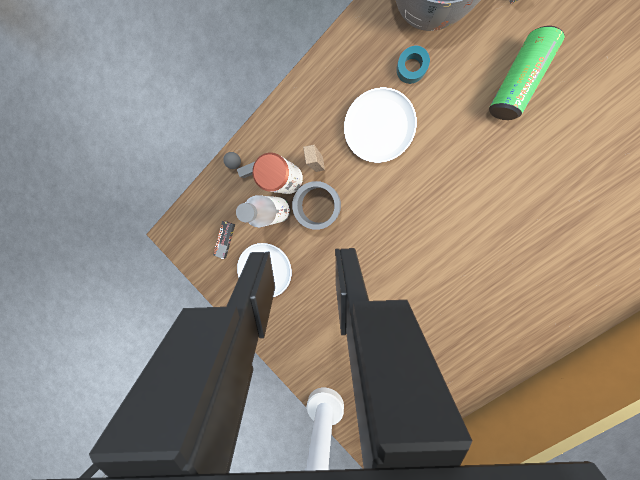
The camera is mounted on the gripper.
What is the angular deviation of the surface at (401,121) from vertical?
90 deg.
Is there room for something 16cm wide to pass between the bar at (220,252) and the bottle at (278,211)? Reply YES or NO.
NO.
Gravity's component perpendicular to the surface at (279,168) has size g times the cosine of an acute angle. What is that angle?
1 deg.
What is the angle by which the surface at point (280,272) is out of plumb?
90 deg.
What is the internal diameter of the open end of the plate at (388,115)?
13cm.
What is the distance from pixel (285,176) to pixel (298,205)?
10cm.
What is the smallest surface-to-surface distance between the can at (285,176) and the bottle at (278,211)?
1cm.
